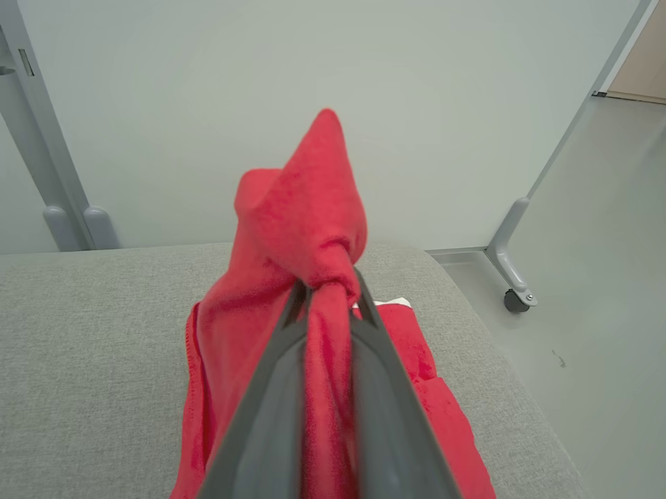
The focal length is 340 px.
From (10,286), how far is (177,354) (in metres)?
0.189

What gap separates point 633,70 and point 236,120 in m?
3.180

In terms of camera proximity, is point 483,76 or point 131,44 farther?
point 483,76

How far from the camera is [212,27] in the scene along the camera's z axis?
458mm

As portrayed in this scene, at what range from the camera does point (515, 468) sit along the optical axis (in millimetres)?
270

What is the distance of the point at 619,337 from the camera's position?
90.2cm

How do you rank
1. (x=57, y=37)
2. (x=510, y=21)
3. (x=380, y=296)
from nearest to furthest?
1. (x=380, y=296)
2. (x=57, y=37)
3. (x=510, y=21)

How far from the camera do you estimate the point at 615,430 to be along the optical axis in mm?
710

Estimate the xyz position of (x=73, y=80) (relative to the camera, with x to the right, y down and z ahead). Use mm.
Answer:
(-367, -241, 455)

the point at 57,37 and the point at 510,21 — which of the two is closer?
the point at 57,37

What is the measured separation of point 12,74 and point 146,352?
471mm

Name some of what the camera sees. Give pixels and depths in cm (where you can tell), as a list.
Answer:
- garment (302, 207)
- caster (516, 299): 89.5 cm

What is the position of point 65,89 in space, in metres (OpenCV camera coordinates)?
(-0.384, -0.230, 0.460)

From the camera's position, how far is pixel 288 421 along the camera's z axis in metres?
0.062

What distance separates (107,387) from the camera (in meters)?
0.249

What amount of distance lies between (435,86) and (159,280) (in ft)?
1.767

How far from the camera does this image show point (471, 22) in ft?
1.772

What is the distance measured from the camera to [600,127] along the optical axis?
2.084 m
